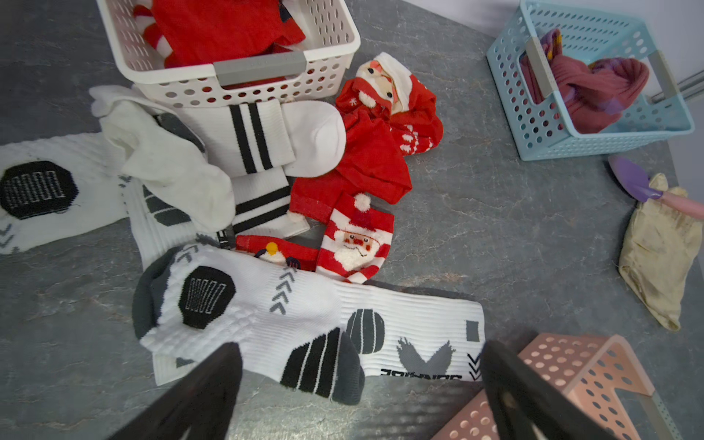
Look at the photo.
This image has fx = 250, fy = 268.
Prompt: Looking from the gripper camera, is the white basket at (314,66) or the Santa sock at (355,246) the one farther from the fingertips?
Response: The white basket

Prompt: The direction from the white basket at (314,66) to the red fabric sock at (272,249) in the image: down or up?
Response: Down

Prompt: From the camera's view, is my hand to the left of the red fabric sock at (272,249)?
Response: No

